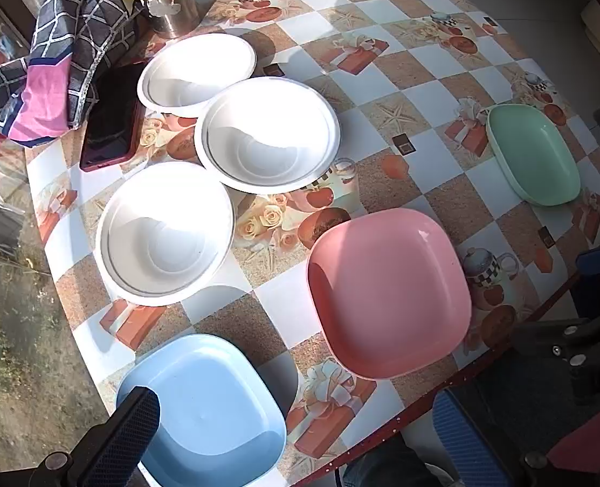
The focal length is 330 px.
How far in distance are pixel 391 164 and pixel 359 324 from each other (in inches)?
6.59

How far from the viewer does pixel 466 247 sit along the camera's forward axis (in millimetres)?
312

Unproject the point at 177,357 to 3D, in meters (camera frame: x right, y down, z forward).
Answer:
(-0.109, 0.098, 0.267)

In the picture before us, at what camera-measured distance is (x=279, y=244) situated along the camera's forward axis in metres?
0.31

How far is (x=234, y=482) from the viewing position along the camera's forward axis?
0.23 metres

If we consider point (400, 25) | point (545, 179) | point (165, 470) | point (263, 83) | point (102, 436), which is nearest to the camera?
point (102, 436)

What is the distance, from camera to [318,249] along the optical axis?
28.9 cm

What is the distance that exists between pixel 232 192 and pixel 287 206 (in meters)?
0.06

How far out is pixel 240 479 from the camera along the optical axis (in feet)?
0.75

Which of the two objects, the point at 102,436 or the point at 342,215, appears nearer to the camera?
the point at 102,436

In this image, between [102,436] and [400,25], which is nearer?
[102,436]

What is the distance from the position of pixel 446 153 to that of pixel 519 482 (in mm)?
347

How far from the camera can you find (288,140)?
33.4cm

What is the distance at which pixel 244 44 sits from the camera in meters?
0.32

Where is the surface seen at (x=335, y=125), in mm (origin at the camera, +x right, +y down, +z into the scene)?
(33, -111, 294)

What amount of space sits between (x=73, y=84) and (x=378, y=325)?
16.30 inches

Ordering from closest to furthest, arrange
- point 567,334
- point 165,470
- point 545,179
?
1. point 567,334
2. point 165,470
3. point 545,179

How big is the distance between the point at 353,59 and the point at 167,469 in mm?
494

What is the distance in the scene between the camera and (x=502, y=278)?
30.2 centimetres

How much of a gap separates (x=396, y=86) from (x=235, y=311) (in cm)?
31.7

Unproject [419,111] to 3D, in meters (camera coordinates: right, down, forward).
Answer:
(0.138, -0.159, 0.352)

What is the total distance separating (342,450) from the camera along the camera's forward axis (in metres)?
0.26

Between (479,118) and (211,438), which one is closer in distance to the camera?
(211,438)
